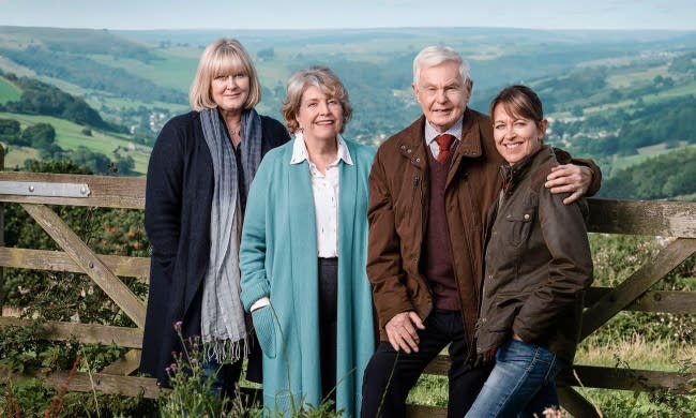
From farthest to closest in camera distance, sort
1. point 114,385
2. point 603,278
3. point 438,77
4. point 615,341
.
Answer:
point 603,278, point 615,341, point 114,385, point 438,77

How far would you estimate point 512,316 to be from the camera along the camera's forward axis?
351 centimetres

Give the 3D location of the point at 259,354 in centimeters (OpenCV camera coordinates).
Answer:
(-39, 64, 436)

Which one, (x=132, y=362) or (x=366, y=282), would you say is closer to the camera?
(x=366, y=282)

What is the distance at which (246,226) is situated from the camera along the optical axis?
13.6ft

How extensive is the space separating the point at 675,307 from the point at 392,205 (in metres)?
1.50

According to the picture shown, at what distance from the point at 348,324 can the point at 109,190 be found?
5.56 ft

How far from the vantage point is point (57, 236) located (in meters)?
5.26

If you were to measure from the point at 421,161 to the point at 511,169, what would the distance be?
1.27 feet

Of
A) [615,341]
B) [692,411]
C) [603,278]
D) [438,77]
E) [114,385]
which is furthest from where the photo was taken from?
[603,278]

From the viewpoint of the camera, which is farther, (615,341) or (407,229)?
(615,341)

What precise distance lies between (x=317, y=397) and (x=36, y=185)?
211 cm

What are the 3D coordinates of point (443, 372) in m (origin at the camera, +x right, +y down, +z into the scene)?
(0.45, 0.77, 4.67)

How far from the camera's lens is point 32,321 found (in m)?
5.45

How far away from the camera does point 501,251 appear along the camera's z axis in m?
3.50

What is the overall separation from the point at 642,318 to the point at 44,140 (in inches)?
2440

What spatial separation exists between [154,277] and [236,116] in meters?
0.81

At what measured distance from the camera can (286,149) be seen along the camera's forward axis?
417 cm

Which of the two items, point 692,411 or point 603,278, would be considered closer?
point 692,411

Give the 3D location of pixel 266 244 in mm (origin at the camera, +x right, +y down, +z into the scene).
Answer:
(-345, 151, 4172)

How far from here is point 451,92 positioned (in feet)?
12.5

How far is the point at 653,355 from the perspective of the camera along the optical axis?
26.3 ft

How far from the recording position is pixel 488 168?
12.4ft
